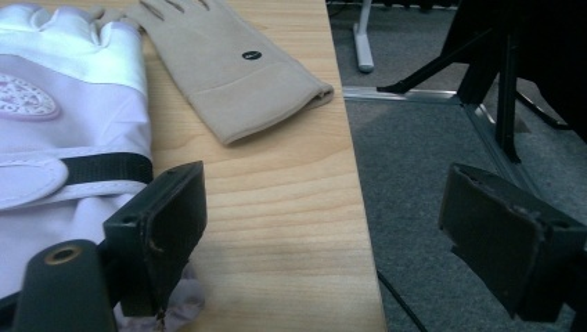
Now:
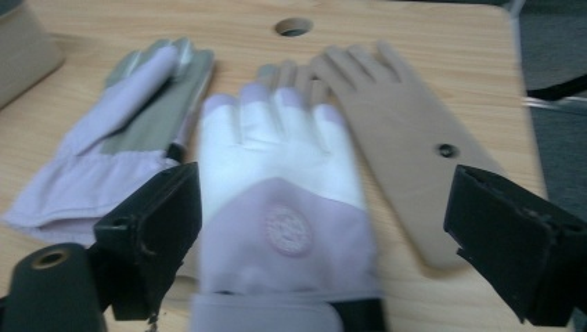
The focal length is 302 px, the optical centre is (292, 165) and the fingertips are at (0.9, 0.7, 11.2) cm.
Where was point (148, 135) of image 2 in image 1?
out of view
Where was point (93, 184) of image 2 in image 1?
out of view
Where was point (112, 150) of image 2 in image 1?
out of view
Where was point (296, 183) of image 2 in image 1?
[47, 64]
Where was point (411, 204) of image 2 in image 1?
[210, 98]
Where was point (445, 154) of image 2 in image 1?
[247, 57]
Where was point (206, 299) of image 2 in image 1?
out of view
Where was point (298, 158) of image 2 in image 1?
[56, 46]
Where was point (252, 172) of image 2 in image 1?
out of view
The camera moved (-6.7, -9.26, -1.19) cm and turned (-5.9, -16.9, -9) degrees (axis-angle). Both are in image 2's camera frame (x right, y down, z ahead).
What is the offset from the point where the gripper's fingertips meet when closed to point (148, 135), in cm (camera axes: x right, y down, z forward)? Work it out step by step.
Same point in image 1: out of view, so can't triangulate
Depth by eye ≈ 24.7 cm
Right of the camera = (x − centre x) × depth ÷ focal length = (148 − 292) × 24.7 ÷ 302 = -11.8 cm
Down from the camera = (y − centre y) × depth ÷ focal length = (135 − 165) × 24.7 ÷ 302 = -2.5 cm
Offset = (right, down, depth) − fingertips = (-11.8, -2.5, 24.7) − (0.9, 0.7, 11.2) = (-12.7, -3.2, 13.5) cm
Is that point where the fingertips would close? no
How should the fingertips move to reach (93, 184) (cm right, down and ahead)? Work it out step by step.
Same point in image 1: out of view, so can't triangulate
Depth by eye ≈ 21.4 cm
Right of the camera ≈ -14.3 cm
Down from the camera ≈ 1.4 cm
Offset = (right, down, depth) − fingertips = (-14.3, 1.4, 21.4) − (0.9, 0.7, 11.2) = (-15.2, 0.7, 10.2) cm
Is that point where the fingertips would close? no
